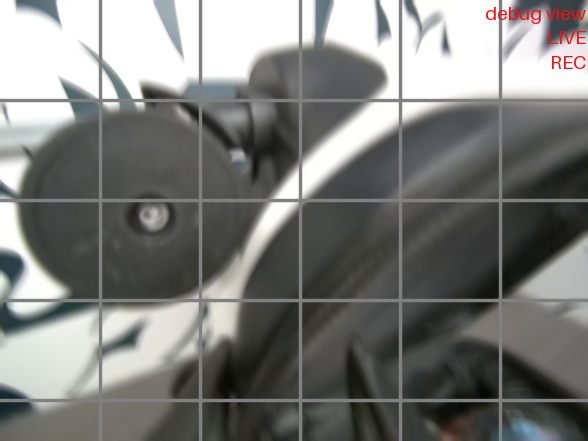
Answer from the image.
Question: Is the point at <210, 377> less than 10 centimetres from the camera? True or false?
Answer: True.

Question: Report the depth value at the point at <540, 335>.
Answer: 50.9 centimetres.

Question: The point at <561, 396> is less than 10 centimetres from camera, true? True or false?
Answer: False.

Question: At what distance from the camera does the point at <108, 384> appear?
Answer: 43.7 centimetres.

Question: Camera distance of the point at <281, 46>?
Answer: 43.3 centimetres.

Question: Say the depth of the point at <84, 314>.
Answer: 42.1 centimetres.

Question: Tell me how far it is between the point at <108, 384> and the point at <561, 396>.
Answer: 65.7 centimetres.

